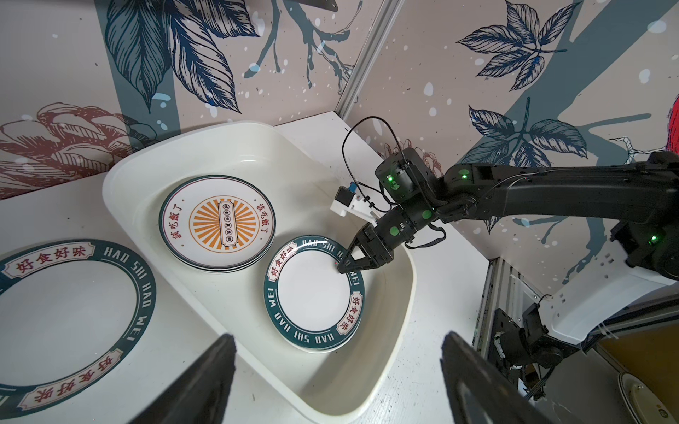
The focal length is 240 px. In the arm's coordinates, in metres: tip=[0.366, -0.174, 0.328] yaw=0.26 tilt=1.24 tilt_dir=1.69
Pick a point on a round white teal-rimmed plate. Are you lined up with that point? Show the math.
Round white teal-rimmed plate: at (76, 287)
Where the gripper would land, going straight down: (240, 415)
Gap right in the picture ≈ -0.232 m
Gap up in the picture ≈ 0.112 m
Picture right, in the arm's axes = (cos(yaw), sin(yaw)) = (cos(0.26), sin(0.26)) = (0.966, 0.257)
Picture up, in the arm's axes = (-sin(yaw), cos(yaw)) = (-0.257, 0.966)
Move = gap right * picture right + gap up * picture up = -0.232 * (0.966, 0.257) + 0.112 * (-0.257, 0.966) = (-0.253, 0.049) m
New position = tip + move = (0.366, -0.174) + (-0.253, 0.049) = (0.113, -0.125) m
Length of the move = sqrt((-0.253)^2 + 0.049^2) = 0.258 m
Lined up (within 0.02 m)? 0.258 >= 0.02, so no
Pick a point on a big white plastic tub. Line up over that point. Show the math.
Big white plastic tub: at (329, 384)
Where the gripper would land, going straight down: (240, 415)
Gap right in the picture ≈ 0.120 m
Gap up in the picture ≈ 0.035 m
Picture right, in the arm's axes = (cos(yaw), sin(yaw)) = (cos(0.26), sin(0.26)) = (0.966, 0.257)
Picture up, in the arm's axes = (-sin(yaw), cos(yaw)) = (-0.257, 0.966)
Move = gap right * picture right + gap up * picture up = 0.120 * (0.966, 0.257) + 0.035 * (-0.257, 0.966) = (0.107, 0.065) m
New position = tip + move = (0.366, -0.174) + (0.107, 0.065) = (0.473, -0.109) m
Length of the move = sqrt(0.107^2 + 0.065^2) = 0.125 m
Already lined up (within 0.02 m)? 0.125 >= 0.02, so no
